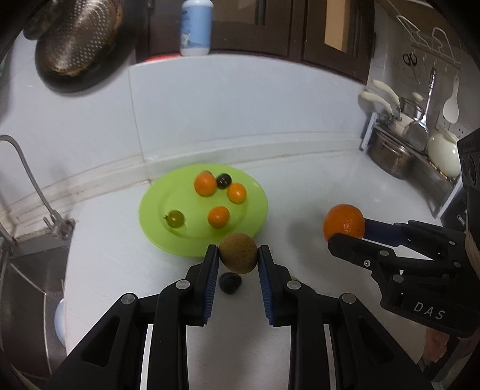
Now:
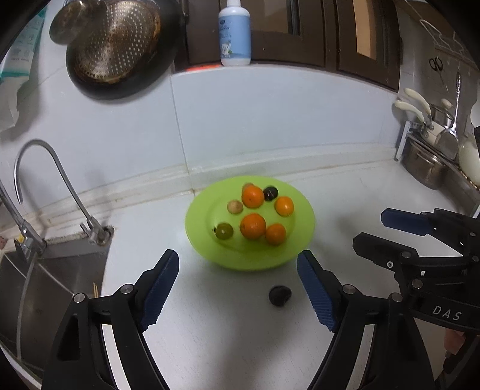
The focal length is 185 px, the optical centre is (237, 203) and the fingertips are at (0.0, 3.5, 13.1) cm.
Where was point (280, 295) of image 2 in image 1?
[230, 282]
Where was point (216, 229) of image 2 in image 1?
[168, 217]
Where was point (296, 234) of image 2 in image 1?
[247, 221]
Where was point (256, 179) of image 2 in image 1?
[211, 167]
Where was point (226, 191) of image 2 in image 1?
[180, 180]
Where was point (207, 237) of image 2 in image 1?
[160, 226]
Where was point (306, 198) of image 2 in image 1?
[260, 186]
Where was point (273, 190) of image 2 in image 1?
[227, 177]
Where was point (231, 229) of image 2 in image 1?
[182, 217]
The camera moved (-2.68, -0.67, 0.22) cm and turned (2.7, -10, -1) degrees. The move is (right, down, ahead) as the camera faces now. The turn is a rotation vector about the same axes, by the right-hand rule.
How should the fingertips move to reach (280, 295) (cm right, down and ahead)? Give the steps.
Same point in image 1: (230, 282)
Lens distortion: too large to triangulate
Estimated depth ≈ 19.5 cm
Right of the camera ≈ 5.1 cm
Down from the camera ≈ 10.9 cm
Offset = (right, down, depth) - fingertips = (5.1, 10.9, 19.5) - (0.0, 3.5, 13.1) = (5.1, 7.4, 6.4) cm
Between the fingers? no
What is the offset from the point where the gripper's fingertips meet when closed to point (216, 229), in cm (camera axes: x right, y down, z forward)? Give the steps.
Same point in image 1: (168, 217)
Lens distortion: too large to triangulate
Estimated depth ≈ 27.5 cm
Right of the camera = (x - centre x) * depth / focal length = (216 - 237) * 27.5 / 185 = -3.1 cm
Down from the camera = (y - centre y) * depth / focal length = (229 - 203) * 27.5 / 185 = 3.9 cm
Offset = (right, down, depth) - fingertips = (-3.1, 3.9, 27.5) - (0.0, 3.5, 13.1) = (-3.1, 0.4, 14.4) cm
Between the fingers? no
